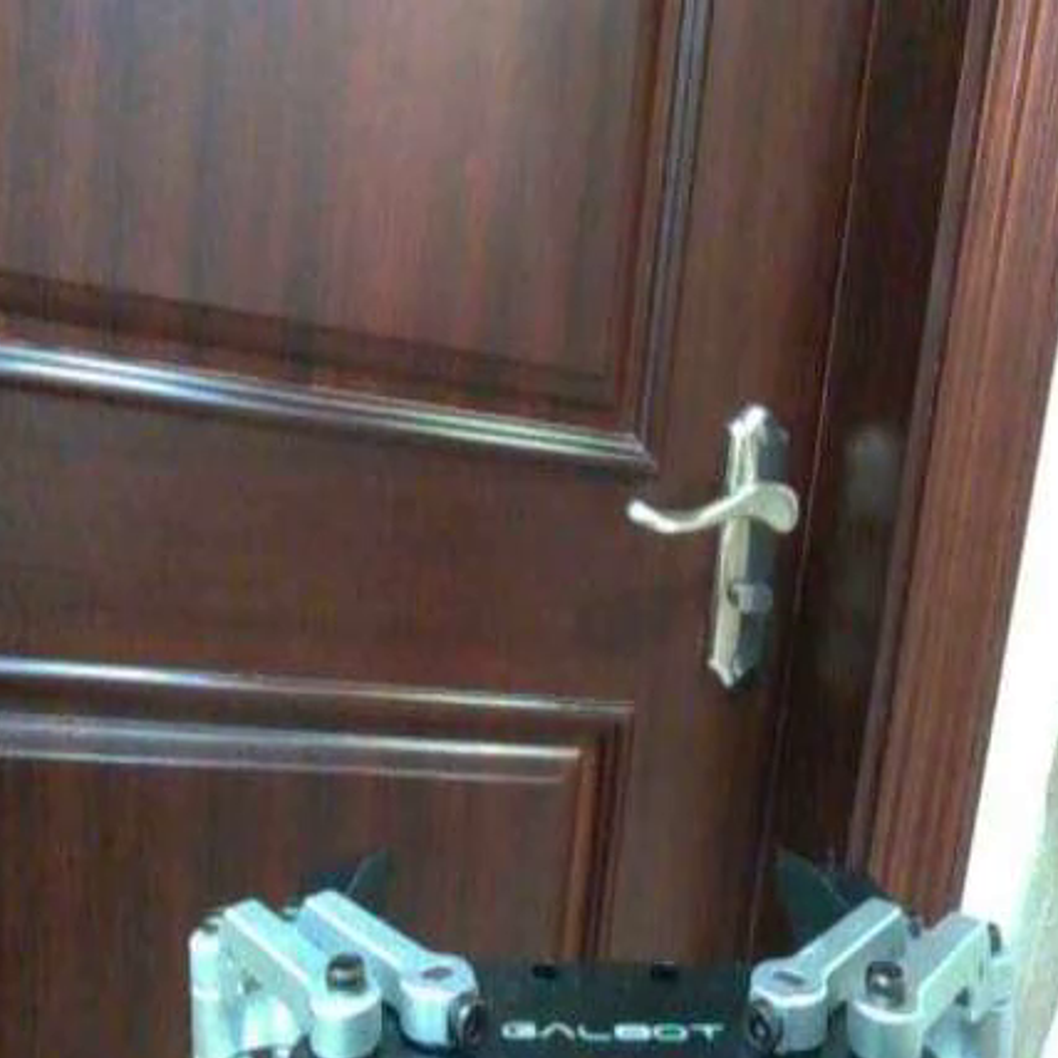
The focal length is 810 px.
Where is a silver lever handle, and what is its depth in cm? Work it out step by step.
Location: (759, 501)
Edge pixels: (627, 510), (798, 506)
Size in the image = √((798 - 627)² + (510 - 506)²) = 171 px
Physical size ≈ 11.5 cm
Distance = focal length · physical size / size in the image = 810 · 11.5 / 171 = 54.5 cm
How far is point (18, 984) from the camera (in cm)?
52.0
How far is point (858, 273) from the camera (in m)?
0.54
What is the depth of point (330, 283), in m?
0.49
